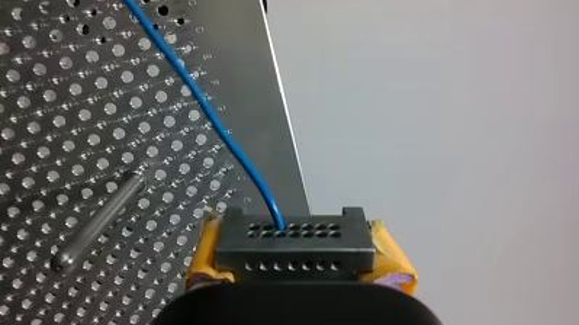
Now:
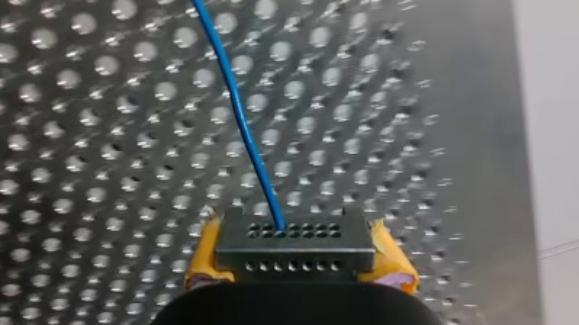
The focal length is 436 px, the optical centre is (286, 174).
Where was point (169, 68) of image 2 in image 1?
[129, 288]
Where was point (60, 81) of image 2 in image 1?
[66, 293]
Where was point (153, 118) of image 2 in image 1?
[116, 313]
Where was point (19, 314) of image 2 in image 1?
out of view
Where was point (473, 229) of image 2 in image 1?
out of view
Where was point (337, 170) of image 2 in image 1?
out of view
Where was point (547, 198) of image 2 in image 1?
out of view
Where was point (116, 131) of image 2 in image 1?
[94, 319]
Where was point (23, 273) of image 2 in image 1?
out of view
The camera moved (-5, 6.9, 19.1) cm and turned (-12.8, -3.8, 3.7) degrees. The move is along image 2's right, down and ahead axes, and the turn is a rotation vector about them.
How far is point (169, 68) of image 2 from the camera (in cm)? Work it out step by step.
Same point in image 1: (129, 288)
Lens distortion: small
With the camera's turn undone = (129, 288) rotated by (12.8, 3.8, -3.7) degrees = (170, 195)
Shift in y = 195 − 68 = 127 px
Pixels from centre = 195 − 174 = 21 px
Depth = (focal length × move down − pixels from centre × move ahead) / shift = (436 × 6.9 − 21 × 19.1) / 127 = (3008.4 − 401.1) / 127 = 2607.3 / 127 = 20.5 cm
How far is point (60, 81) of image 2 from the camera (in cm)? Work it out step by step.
Same point in image 1: (66, 293)
Lens distortion: small
With the camera's turn undone = (66, 293) rotated by (12.8, 3.8, -3.7) degrees = (113, 203)
Shift in y = 203 − 81 = 122 px
Pixels from centre = 203 − 174 = 29 px
Depth = (focal length × move down − pixels from centre × move ahead) / shift = (436 × 6.9 − 29 × 19.1) / 122 = (3008.4 − 553.9) / 122 = 2454.5 / 122 = 20.1 cm
